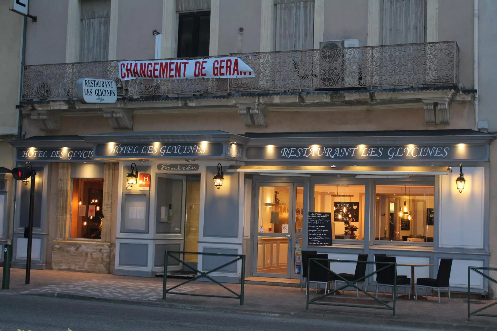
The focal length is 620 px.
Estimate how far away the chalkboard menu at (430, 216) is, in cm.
1410.9
